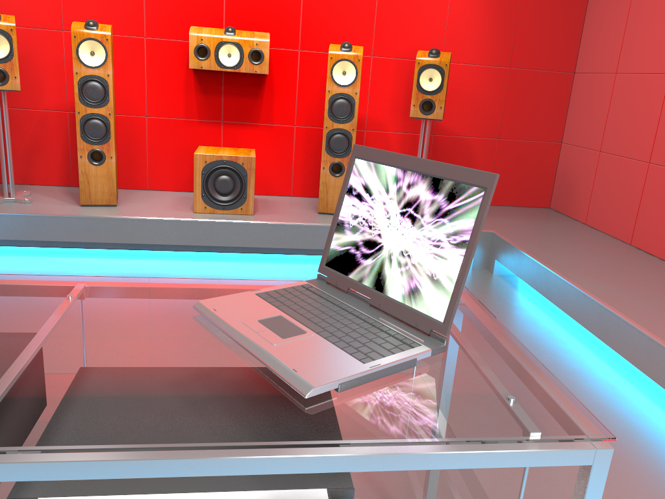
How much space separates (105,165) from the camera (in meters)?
3.39

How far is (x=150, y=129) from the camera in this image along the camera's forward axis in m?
3.88

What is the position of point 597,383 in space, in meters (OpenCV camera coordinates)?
(1.07, 0.54, 2.31)

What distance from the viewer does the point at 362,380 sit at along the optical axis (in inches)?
31.4

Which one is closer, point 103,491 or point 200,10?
point 103,491

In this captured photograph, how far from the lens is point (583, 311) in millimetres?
2605

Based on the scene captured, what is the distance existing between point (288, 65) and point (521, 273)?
2041 millimetres

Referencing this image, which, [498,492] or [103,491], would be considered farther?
[498,492]

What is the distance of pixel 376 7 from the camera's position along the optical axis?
12.6 feet

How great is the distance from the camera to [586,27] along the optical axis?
404 cm

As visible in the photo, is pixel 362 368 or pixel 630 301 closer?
pixel 362 368

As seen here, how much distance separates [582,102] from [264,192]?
233cm

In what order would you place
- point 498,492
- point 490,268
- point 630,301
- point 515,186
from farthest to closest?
point 515,186 → point 490,268 → point 630,301 → point 498,492

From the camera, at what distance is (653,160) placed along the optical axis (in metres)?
3.33

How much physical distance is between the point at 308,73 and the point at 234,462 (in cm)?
356

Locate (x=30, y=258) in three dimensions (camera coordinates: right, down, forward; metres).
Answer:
(-1.70, 0.05, 3.23)

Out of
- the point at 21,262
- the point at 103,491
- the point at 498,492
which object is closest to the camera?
the point at 103,491

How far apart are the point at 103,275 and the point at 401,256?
247 cm

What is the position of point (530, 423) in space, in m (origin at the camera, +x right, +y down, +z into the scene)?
(0.25, 0.22, 0.74)

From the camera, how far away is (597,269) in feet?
9.70

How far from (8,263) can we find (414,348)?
9.63 feet

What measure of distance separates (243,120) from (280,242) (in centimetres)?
104

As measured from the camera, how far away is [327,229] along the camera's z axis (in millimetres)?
3436
